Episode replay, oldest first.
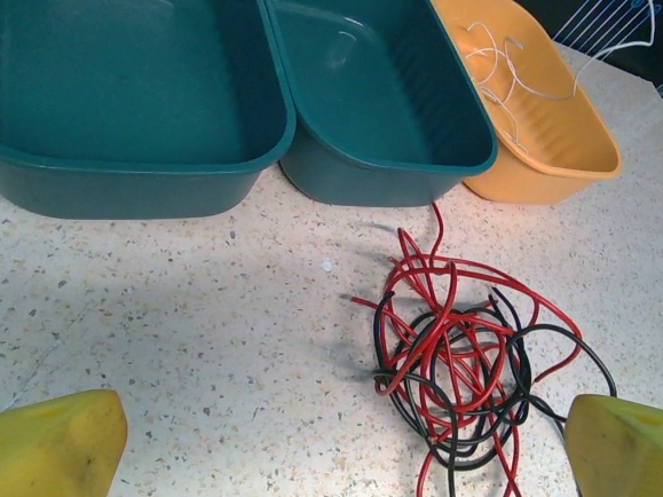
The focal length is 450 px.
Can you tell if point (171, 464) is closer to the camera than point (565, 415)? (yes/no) yes
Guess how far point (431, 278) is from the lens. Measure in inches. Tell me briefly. That's 12.6 in.
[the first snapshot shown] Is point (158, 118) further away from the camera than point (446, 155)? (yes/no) no
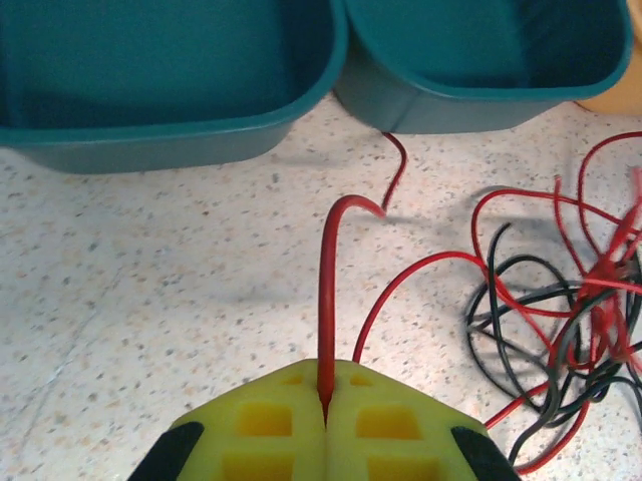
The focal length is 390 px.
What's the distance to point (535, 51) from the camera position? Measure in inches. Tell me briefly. Maybe 10.0 in.
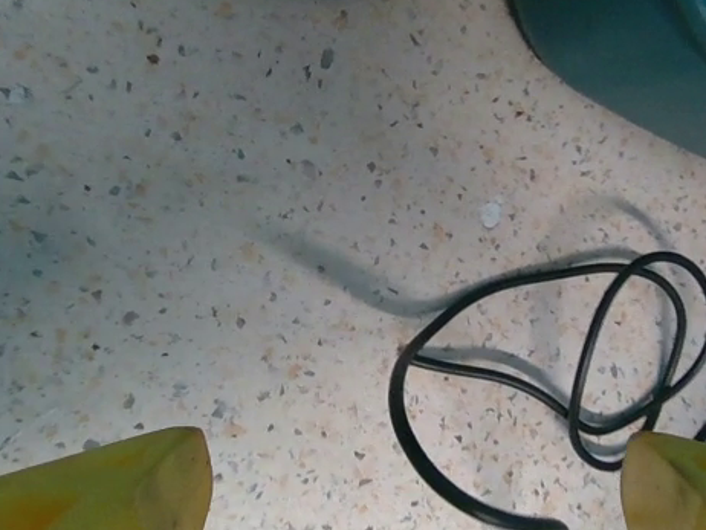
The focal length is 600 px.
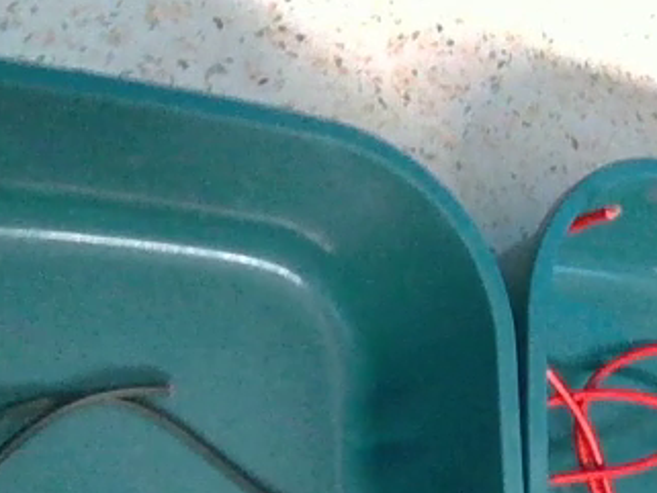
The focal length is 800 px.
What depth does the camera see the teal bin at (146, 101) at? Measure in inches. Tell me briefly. Looks like 6.6 in.
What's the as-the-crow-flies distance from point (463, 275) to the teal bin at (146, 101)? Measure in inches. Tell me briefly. It comes to 3.2 in.
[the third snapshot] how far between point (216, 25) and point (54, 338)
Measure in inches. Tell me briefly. Straight line: 3.1 in.
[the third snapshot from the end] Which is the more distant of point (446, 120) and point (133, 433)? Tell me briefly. Point (446, 120) is the farther one.
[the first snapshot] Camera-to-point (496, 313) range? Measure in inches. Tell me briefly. 12.2 in, roughly.
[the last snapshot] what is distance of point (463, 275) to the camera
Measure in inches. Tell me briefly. About 7.5 in from the camera.
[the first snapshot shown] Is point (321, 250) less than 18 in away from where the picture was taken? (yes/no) yes
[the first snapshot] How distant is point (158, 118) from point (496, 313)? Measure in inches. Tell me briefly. 10.4 in or so.
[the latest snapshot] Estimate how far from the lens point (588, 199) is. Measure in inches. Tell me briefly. Close to 8.0 in.
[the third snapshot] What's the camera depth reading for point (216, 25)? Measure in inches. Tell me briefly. Close to 5.5 in.
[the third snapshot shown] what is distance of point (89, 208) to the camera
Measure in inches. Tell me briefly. Somewhere near 5.1 in.
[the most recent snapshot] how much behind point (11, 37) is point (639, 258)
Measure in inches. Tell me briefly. Point (639, 258) sits 1.5 in further back.
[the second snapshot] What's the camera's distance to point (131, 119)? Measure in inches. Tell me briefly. 7.7 in or so.
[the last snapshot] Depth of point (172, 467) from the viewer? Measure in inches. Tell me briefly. It's 8.2 in away.
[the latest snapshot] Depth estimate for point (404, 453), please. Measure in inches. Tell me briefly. Somewhere near 8.3 in.
